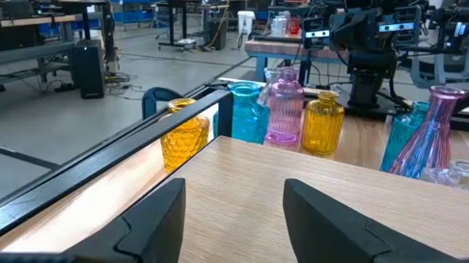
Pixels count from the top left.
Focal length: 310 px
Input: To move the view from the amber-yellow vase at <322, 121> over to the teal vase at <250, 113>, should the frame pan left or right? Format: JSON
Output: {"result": "left"}
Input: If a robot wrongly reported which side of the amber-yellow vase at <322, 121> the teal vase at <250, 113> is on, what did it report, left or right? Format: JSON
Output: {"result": "right"}
